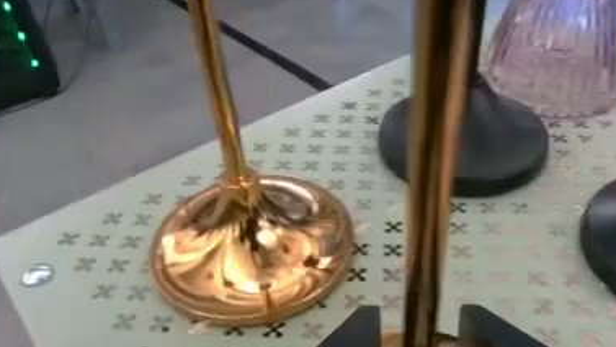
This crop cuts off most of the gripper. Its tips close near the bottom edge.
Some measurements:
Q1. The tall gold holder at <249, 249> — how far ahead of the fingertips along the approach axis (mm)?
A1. 55mm.

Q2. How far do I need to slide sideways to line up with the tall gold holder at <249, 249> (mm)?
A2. Left 49mm.

